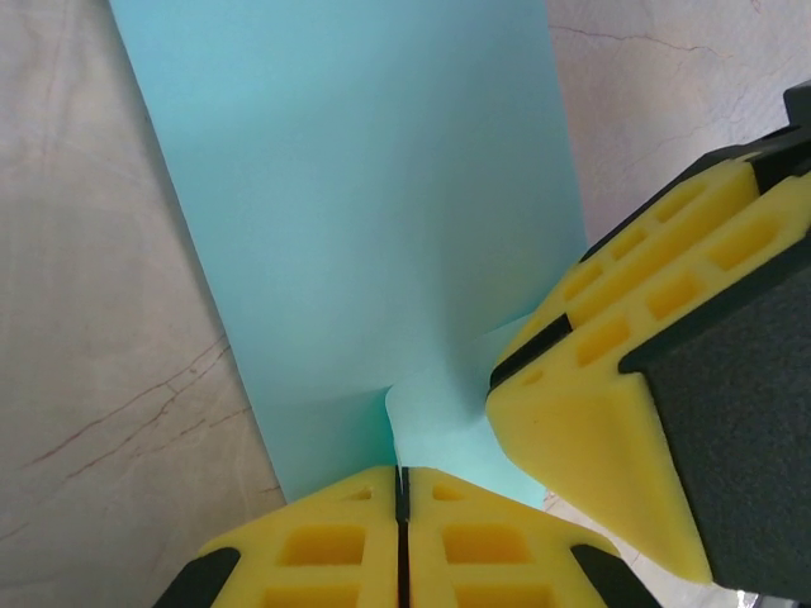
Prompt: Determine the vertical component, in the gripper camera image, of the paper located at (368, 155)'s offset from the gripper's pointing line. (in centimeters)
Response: 5.7 centimetres up

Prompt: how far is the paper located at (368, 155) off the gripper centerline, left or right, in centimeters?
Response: 0.6 centimetres left

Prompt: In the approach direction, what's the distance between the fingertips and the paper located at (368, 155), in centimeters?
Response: about 2.5 centimetres

